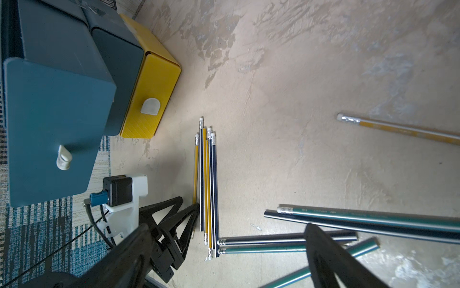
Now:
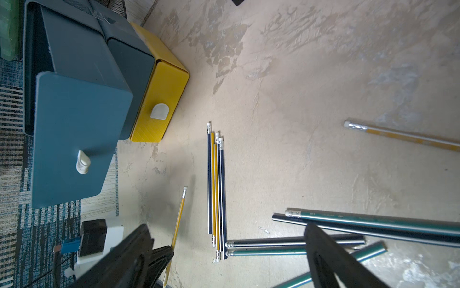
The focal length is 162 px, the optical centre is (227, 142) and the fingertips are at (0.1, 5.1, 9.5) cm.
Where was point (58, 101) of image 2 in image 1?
[31, 90]
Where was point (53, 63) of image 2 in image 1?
[23, 50]
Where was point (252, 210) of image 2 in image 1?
[244, 207]
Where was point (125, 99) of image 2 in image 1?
[108, 90]
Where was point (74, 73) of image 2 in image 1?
[48, 60]
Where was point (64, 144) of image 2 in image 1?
[42, 139]
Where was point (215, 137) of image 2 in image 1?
[207, 132]
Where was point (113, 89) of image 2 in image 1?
[93, 79]
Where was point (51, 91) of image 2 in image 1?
[21, 79]
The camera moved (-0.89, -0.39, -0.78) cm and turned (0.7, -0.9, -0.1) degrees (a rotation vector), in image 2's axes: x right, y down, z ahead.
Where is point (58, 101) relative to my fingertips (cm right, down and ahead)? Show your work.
Same point in image 1: (31, 90)
Lens distortion: small
Without the rotation = (31, 90) rotated by (-0.7, 0.9, 0.1) degrees = (38, 93)
Shift in x = 38 − 58 = -20 px
Pixels from centre = 38 − 227 = -189 px
Depth = (focal length × move right − pixels from centre × move ahead) ÷ shift = (162 × (-0.89) − (-189) × (-0.78)) ÷ (-20) = (-144.18 − 147.42) ÷ (-20) = -291.6 ÷ (-20) = 14.6 cm
Right of the camera ≈ -15.2 cm
Down from the camera ≈ -3.5 cm
Offset = (right, down, depth) − fingertips = (-15.2, -3.5, 14.6) − (0.1, 5.1, 9.5) = (-15.3, -8.6, 5.1) cm
Between the fingers? no
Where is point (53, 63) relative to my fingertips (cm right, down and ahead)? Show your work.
Same point in image 1: (23, 50)
Lens distortion: small
Without the rotation = (23, 50) rotated by (-0.7, 0.9, 0.1) degrees = (31, 54)
Shift in x = 31 − 53 = -22 px
Pixels from centre = 31 − 227 = -196 px
Depth = (focal length × move right − pixels from centre × move ahead) ÷ shift = (162 × (-0.89) − (-196) × (-0.78)) ÷ (-22) = (-144.18 − 152.88) ÷ (-22) = -297.06 ÷ (-22) = 13.5 cm
Right of the camera ≈ -14.6 cm
Down from the camera ≈ -6.1 cm
Offset = (right, down, depth) − fingertips = (-14.6, -6.1, 13.5) − (0.1, 5.1, 9.5) = (-14.7, -11.2, 4.0) cm
Between the fingers? no
